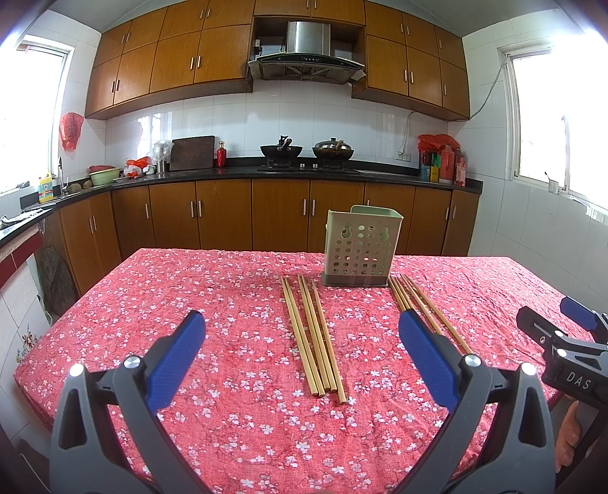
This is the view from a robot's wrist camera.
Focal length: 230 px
**Question:** Tell me the distance from the viewpoint to the point at (x=389, y=379).
[A] 12.5 centimetres [B] 41.9 centimetres [C] 6.8 centimetres [D] 22.9 centimetres
**Answer:** D

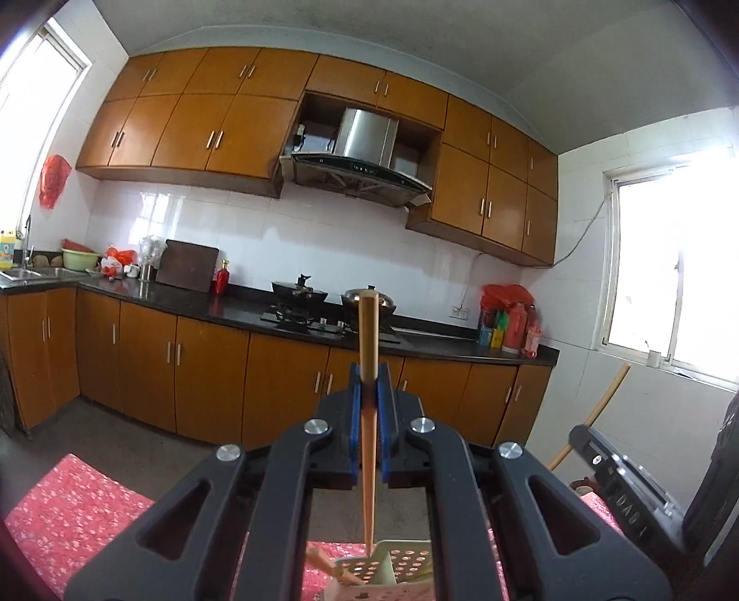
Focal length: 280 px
**Question:** Tell me the distance from the viewpoint to the point at (x=311, y=198).
[A] 612.5 centimetres [B] 266.0 centimetres [C] 403.7 centimetres [D] 175.3 centimetres
**Answer:** D

